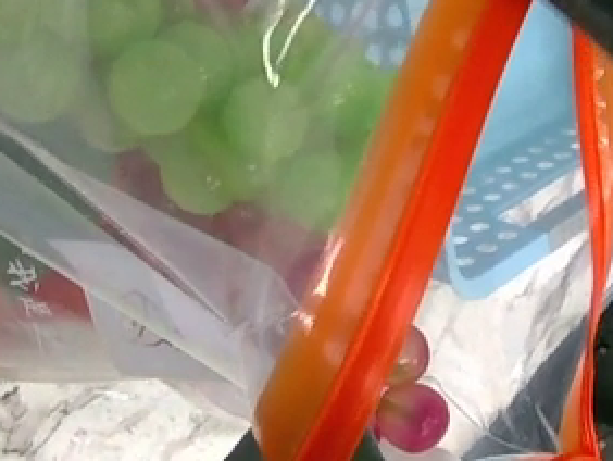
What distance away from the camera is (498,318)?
1.653ft

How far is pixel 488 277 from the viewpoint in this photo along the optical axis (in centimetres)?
34.9

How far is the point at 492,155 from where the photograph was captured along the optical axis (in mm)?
462

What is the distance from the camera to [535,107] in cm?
48.5

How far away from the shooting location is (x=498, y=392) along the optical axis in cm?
51.8

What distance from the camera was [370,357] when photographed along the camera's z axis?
10.2 centimetres

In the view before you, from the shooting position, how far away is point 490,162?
455 millimetres

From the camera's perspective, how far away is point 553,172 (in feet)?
1.438

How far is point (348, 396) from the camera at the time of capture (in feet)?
0.336
